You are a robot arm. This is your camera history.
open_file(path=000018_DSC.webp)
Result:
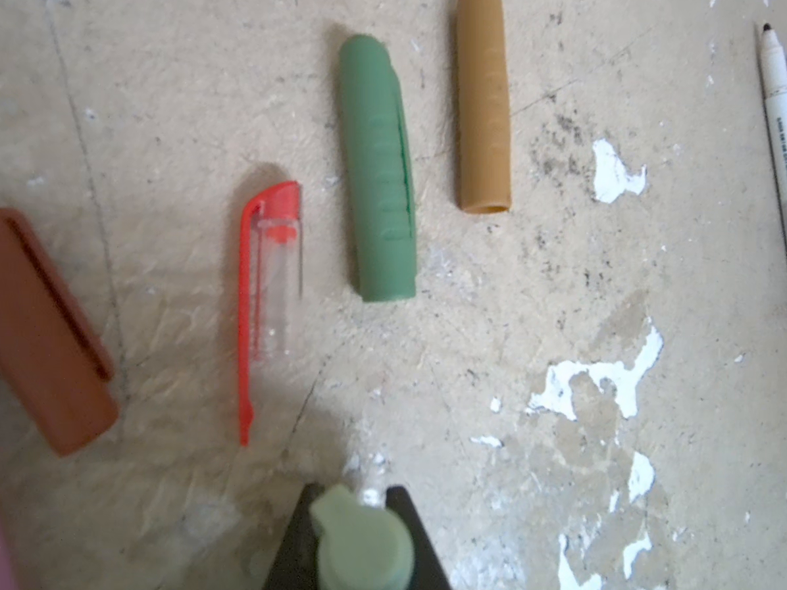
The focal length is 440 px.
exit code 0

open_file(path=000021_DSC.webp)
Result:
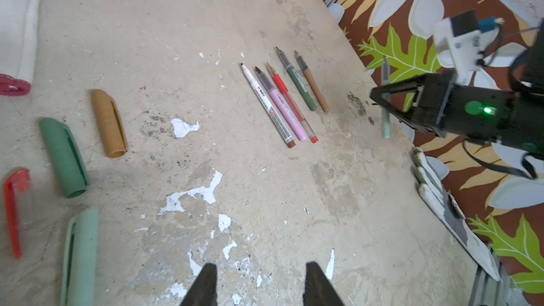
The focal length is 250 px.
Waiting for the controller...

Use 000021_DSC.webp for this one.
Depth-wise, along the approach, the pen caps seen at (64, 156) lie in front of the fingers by 8.7 centimetres.
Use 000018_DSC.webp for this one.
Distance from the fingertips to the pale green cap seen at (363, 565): 3.1 centimetres.
